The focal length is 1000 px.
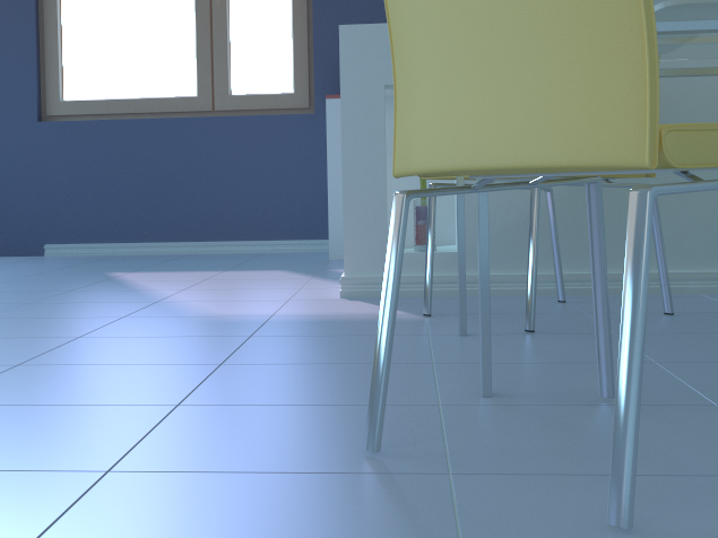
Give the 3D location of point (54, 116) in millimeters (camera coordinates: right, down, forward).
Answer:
(-1623, -810, 5242)

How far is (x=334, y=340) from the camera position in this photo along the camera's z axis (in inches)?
83.5

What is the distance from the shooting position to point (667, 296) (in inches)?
96.0

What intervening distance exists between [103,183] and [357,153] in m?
2.63

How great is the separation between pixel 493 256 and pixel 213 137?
257cm

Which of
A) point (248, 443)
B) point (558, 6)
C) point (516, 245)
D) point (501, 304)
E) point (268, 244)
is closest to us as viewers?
point (558, 6)

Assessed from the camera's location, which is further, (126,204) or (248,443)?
(126,204)

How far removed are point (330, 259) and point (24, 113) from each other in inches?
75.4

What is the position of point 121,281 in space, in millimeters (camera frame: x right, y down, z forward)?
(-863, 48, 3611)

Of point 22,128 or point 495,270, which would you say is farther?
point 22,128

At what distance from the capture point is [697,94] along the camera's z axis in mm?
2873

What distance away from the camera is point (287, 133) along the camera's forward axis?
5128 mm

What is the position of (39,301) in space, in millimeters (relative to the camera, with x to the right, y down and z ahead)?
(-969, 98, 2998)

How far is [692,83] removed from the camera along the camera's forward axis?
2869 millimetres

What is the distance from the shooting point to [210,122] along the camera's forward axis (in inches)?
202

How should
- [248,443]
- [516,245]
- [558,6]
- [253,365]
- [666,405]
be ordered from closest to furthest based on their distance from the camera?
[558,6] → [248,443] → [666,405] → [253,365] → [516,245]

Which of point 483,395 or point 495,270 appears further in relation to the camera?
point 495,270

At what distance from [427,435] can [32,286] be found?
8.27ft

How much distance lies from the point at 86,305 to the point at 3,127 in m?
2.72

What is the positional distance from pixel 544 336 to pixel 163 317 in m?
0.99

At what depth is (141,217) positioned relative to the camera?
5198 millimetres

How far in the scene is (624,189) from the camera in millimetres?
2904

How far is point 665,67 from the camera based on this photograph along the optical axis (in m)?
2.87
